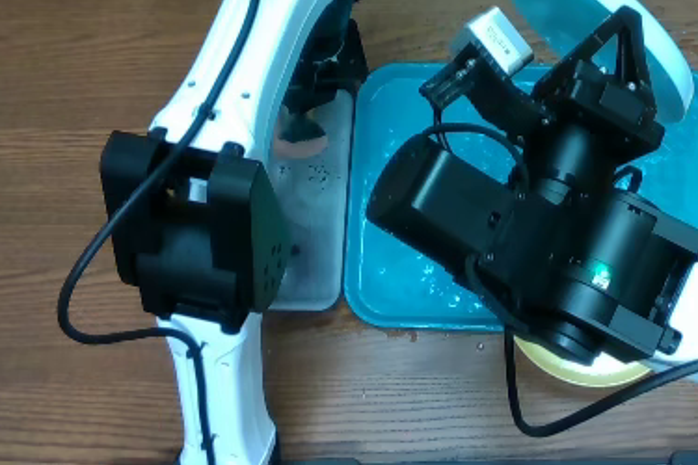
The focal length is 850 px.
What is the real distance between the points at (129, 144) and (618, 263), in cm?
28.5
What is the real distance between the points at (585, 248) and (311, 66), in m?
0.375
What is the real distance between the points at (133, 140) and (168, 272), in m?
0.089
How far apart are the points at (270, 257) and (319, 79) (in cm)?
22.9
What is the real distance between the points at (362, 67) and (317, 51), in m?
0.059
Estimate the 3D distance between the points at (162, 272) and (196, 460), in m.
0.208
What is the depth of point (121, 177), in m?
0.487
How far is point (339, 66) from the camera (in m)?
0.744
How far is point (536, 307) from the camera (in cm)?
42.9
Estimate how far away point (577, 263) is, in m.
0.409
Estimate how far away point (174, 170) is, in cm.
52.6
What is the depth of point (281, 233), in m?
0.555
